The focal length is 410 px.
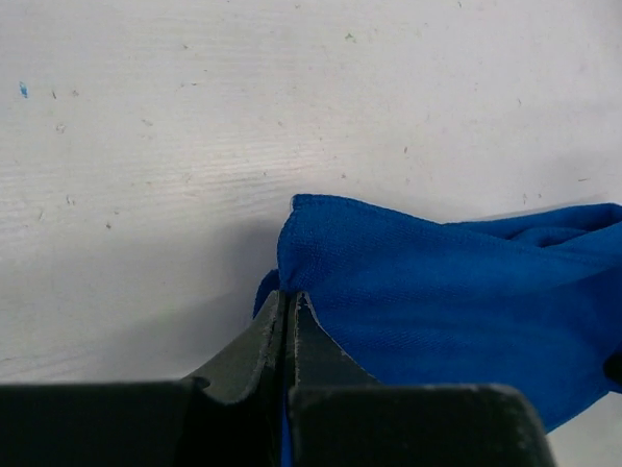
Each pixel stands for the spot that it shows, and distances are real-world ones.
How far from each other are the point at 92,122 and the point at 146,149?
0.079 ft

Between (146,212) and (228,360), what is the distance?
118mm

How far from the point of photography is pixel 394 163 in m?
0.23

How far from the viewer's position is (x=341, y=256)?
173mm

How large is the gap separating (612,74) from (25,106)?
15.31 inches

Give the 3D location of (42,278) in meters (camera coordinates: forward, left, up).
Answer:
(0.168, 0.112, -0.019)

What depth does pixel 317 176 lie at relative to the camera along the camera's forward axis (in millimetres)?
215

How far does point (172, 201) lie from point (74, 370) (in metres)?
0.08

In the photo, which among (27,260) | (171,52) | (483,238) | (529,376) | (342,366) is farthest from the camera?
(529,376)

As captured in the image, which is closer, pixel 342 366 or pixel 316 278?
pixel 342 366

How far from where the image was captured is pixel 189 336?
19.0 cm

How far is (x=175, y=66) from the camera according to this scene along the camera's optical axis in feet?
0.62

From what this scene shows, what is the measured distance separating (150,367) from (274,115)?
134mm

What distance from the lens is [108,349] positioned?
177 mm

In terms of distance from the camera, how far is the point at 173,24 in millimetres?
187

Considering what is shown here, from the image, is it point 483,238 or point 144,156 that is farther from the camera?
point 483,238

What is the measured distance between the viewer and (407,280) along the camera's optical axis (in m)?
0.20

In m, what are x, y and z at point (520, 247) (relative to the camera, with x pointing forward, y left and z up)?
(0.224, -0.117, -0.008)

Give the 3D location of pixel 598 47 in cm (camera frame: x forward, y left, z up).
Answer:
(30.5, -22.1, 14.3)

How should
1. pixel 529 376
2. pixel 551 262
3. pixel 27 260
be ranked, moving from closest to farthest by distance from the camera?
1. pixel 27 260
2. pixel 551 262
3. pixel 529 376

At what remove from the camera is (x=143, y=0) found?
0.18 metres

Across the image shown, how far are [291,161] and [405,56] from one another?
98 mm
